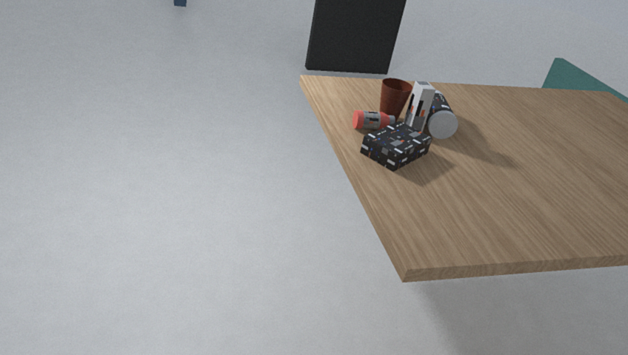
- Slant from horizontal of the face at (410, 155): 90°
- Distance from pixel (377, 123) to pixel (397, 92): 9 centimetres
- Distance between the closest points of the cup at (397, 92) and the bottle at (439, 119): 5 centimetres
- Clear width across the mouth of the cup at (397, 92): 7 centimetres
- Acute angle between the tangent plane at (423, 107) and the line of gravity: 0°
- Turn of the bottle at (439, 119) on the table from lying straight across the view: 89°
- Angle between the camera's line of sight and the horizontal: 33°
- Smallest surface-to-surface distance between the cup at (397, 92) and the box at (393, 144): 6 centimetres
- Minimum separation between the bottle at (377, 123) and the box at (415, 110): 3 centimetres
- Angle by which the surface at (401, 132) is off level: 0°
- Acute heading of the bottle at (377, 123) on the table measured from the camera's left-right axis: 9°
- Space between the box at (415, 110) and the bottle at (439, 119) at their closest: 1 centimetre
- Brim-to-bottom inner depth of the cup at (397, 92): 9 centimetres
